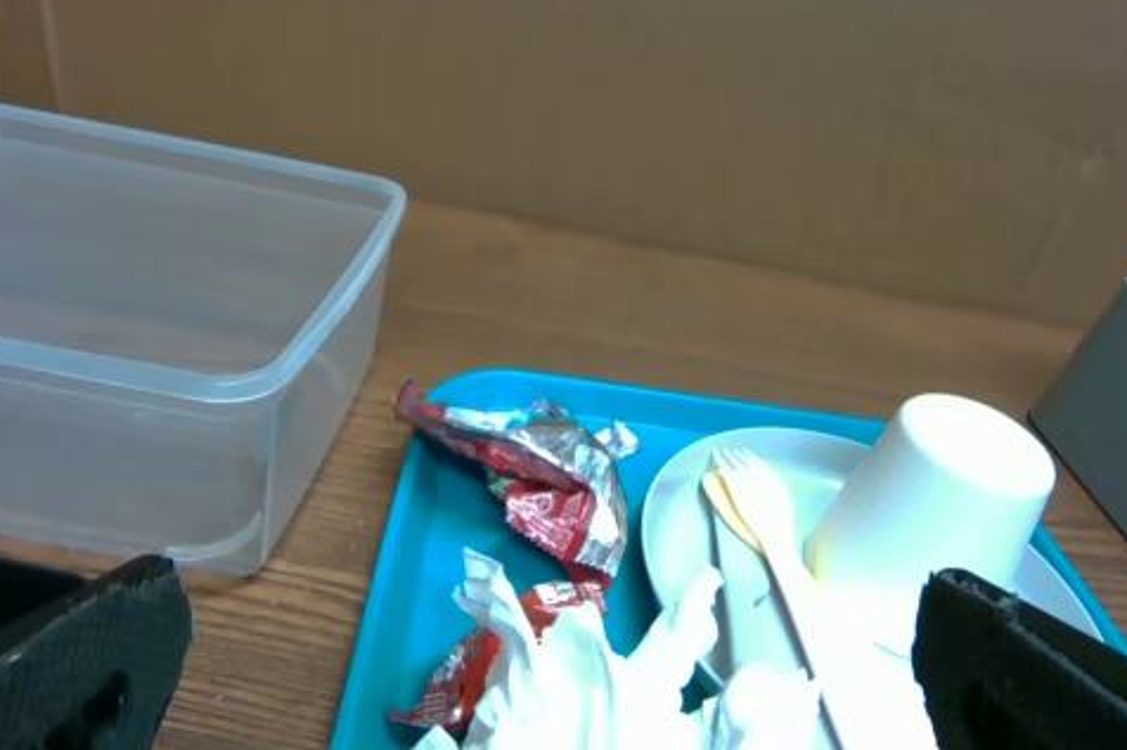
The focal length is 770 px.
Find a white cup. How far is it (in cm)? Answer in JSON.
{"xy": [943, 498], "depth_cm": 27.5}
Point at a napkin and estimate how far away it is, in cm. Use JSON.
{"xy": [576, 699], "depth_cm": 20.6}
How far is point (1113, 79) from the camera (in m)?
0.53
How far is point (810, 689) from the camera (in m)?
0.23
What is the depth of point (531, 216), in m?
0.62
